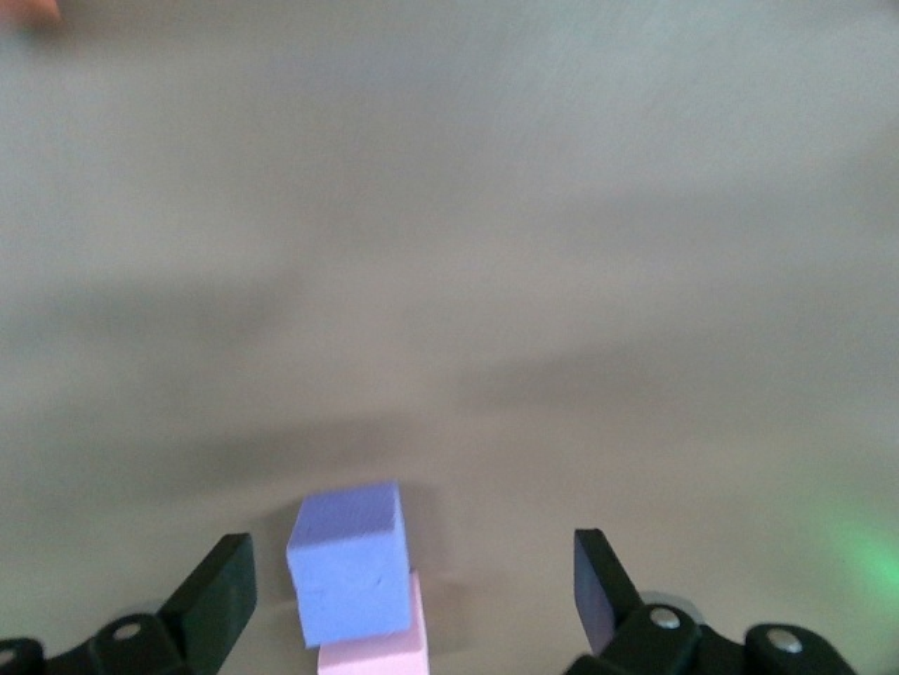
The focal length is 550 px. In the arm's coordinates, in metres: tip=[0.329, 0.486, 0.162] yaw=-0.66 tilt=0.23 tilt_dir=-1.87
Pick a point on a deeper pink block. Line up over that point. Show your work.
Deeper pink block: pixel (398, 653)
Going straight down, the gripper lands at: (407, 352)
Gap right in the image ≈ -0.014 m
Gap up in the image ≈ -0.160 m
Image right, in the arm's axes = (cos(yaw), sin(yaw)) = (cos(-0.66), sin(-0.66)) = (0.790, -0.613)
Image up, in the arm's axes = (-sin(yaw), cos(yaw)) = (0.613, 0.790)
Move = gap right × image right + gap up × image up = -0.014 × (0.790, -0.613) + (-0.160) × (0.613, 0.790) = (-0.109, -0.118) m
Target = tip + move = (0.329, 0.486) + (-0.109, -0.118) = (0.220, 0.368) m
Length of the move = √((-0.109)² + (-0.118)²) = 0.161 m
Lined up already (within 0.02 m)? 0.161 ≥ 0.02, so no
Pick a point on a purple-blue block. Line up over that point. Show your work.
Purple-blue block: pixel (347, 556)
Going straight down, the gripper lands at: (407, 352)
Gap right in the image ≈ -0.037 m
Gap up in the image ≈ -0.092 m
Image right, in the arm's axes = (cos(yaw), sin(yaw)) = (cos(-0.66), sin(-0.66)) = (0.790, -0.613)
Image up, in the arm's axes = (-sin(yaw), cos(yaw)) = (0.613, 0.790)
Move = gap right × image right + gap up × image up = -0.037 × (0.790, -0.613) + (-0.092) × (0.613, 0.790) = (-0.086, -0.050) m
Target = tip + move = (0.329, 0.486) + (-0.086, -0.050) = (0.243, 0.436) m
Length of the move = √((-0.086)² + (-0.050)²) = 0.099 m
Lined up already (within 0.02 m)? 0.099 ≥ 0.02, so no
